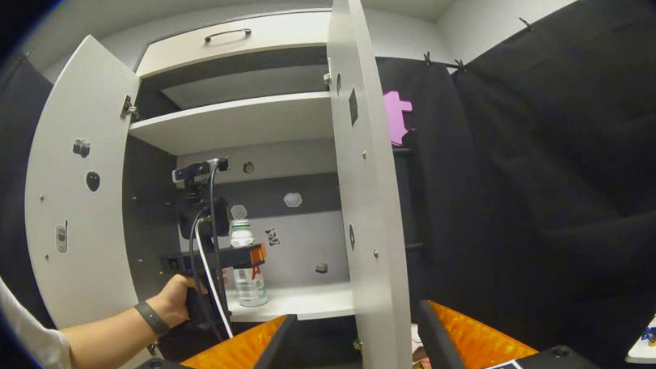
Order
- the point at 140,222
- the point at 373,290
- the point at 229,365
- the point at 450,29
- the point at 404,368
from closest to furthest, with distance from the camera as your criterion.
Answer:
the point at 229,365 < the point at 404,368 < the point at 373,290 < the point at 140,222 < the point at 450,29

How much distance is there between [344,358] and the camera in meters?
0.480

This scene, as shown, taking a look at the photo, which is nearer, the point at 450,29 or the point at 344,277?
the point at 344,277

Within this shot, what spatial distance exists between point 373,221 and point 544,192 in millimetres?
944

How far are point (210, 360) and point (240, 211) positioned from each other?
0.728 meters

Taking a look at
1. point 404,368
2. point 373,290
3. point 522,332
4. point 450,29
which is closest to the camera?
point 404,368

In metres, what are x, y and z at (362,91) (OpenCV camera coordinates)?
(0.029, -0.093, 0.214)

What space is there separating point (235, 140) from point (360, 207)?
1.770 feet

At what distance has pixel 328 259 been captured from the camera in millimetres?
753

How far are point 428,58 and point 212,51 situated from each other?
43.80 inches

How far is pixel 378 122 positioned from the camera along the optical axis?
0.196 metres

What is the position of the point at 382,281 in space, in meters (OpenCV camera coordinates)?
(0.044, 0.091, 0.198)

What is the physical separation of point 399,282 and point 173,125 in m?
0.560

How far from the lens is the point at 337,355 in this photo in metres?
0.493

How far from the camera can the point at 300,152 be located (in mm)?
805

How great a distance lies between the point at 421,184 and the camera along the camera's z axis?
984 millimetres

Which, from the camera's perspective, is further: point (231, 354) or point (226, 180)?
point (226, 180)

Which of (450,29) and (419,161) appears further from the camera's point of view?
(450,29)

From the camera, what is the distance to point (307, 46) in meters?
0.504

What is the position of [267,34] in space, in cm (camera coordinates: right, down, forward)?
(-14.8, -39.5, 49.6)

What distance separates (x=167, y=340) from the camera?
0.450 metres

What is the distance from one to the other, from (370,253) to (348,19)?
30.0 cm

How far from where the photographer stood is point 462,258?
3.016ft
